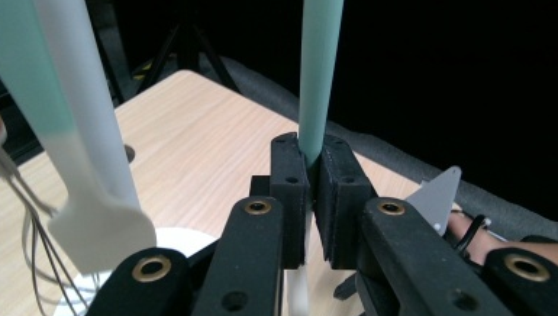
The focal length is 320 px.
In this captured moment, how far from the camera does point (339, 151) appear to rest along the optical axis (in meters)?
0.100

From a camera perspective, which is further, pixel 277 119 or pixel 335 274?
pixel 277 119

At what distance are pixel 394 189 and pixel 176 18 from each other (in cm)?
128.6

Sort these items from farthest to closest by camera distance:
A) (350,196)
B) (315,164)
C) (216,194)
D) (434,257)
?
1. (216,194)
2. (315,164)
3. (350,196)
4. (434,257)

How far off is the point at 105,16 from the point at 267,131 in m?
1.891

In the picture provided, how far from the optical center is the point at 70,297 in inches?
13.18

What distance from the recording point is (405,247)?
62mm

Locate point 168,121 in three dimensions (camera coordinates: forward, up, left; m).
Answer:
(0.552, 0.064, 0.191)

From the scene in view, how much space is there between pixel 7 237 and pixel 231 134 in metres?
0.326

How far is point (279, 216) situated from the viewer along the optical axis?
0.073 m

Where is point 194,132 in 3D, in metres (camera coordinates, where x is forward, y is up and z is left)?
(0.542, 0.043, 0.143)

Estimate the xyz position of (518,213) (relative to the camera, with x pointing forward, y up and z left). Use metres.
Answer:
(1.321, -0.241, -1.035)

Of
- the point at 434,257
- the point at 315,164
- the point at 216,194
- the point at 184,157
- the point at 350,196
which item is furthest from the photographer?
the point at 184,157

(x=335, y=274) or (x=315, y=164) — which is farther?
(x=335, y=274)

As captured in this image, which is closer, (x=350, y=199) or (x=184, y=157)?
(x=350, y=199)

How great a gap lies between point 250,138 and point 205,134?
7.7 centimetres

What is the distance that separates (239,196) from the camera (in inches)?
18.48

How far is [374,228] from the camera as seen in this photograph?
0.070 m

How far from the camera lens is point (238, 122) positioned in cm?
57.7

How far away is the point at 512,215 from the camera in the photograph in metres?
1.312

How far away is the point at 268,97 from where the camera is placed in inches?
63.42

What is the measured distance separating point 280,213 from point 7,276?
0.422 metres

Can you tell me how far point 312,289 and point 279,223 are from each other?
1.173ft
